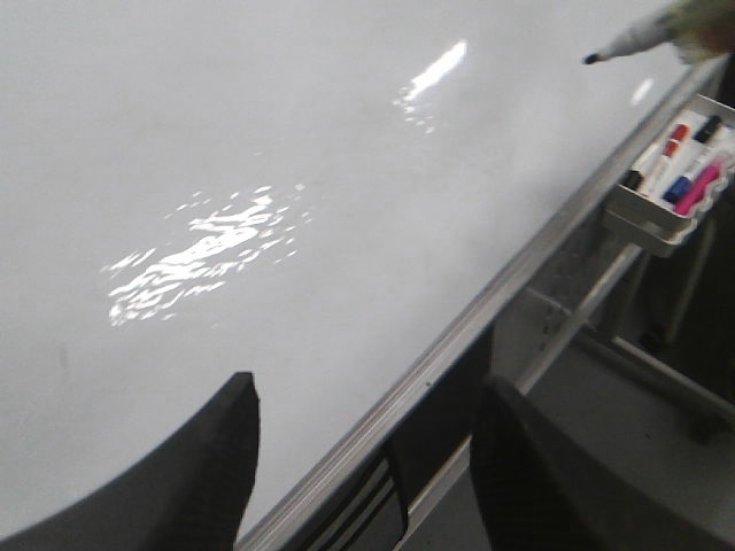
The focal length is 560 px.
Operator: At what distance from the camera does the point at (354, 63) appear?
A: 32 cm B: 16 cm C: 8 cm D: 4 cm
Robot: A
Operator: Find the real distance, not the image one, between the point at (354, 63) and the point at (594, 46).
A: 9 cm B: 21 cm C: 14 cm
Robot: B
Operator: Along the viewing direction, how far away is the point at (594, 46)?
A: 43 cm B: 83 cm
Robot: A
